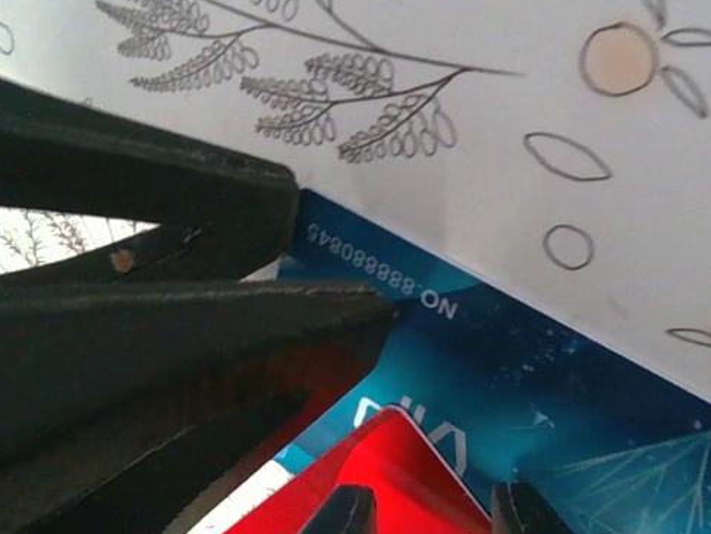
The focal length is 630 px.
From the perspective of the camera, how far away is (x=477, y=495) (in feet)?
0.31

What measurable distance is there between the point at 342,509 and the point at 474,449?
0.02 meters

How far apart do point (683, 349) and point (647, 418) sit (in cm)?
1.1

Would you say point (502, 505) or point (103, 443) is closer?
point (103, 443)

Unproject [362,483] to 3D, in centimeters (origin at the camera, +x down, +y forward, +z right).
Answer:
(3.6, 10.5, 0.1)

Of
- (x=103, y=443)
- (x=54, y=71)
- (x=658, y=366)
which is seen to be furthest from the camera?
(x=54, y=71)

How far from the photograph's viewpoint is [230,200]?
91 millimetres

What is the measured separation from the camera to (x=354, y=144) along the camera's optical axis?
0.09 m

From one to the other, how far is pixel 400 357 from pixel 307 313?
0.100 ft

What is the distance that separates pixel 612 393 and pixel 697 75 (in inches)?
1.58

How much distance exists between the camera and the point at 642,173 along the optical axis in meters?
0.07

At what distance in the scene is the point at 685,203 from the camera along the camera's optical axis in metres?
0.07

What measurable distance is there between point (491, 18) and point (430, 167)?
0.067 ft

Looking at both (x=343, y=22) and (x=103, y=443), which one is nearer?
(x=103, y=443)

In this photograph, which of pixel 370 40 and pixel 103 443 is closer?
pixel 103 443

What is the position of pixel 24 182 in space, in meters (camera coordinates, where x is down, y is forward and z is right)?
(-0.009, 0.073, -0.036)

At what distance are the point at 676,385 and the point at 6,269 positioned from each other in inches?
5.74

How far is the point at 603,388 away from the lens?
0.08m

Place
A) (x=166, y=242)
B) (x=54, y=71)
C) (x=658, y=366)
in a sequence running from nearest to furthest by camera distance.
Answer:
(x=658, y=366)
(x=166, y=242)
(x=54, y=71)

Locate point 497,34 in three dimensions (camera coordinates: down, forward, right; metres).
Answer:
(-0.028, 0.076, 0.017)

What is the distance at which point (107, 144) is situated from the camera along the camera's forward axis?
76mm

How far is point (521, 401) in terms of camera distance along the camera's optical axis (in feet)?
0.28

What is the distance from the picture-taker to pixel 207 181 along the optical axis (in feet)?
0.28
